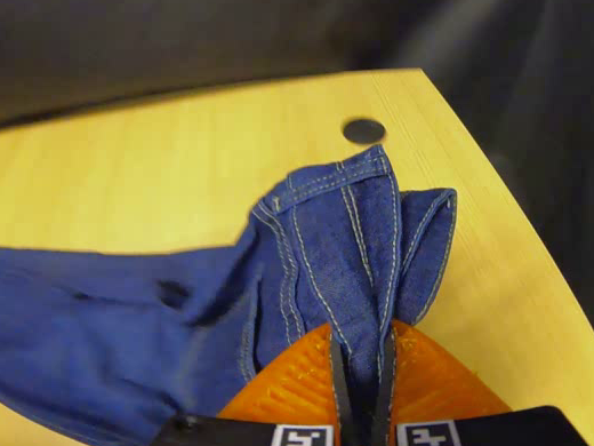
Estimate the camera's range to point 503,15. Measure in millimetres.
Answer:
326
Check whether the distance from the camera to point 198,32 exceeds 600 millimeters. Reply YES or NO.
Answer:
NO
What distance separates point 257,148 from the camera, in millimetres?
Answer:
313
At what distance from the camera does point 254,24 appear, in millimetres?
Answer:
309
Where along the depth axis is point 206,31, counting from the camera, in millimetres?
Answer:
305
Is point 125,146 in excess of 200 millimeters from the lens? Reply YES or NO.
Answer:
YES
